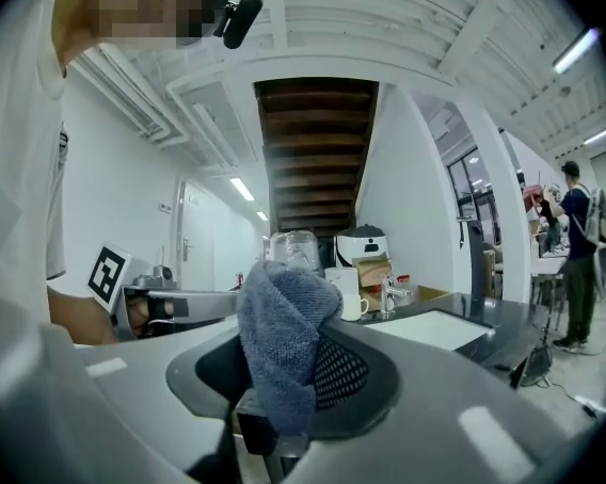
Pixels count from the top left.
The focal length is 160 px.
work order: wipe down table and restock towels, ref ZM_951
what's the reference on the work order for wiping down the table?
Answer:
the work order reference is ZM_951.
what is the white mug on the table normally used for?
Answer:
drinking hot drinks
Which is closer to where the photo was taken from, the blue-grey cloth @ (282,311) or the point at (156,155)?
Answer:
The blue-grey cloth @ (282,311)
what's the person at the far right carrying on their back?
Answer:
there's a light-coloured backpack on their back.
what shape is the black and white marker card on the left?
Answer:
square
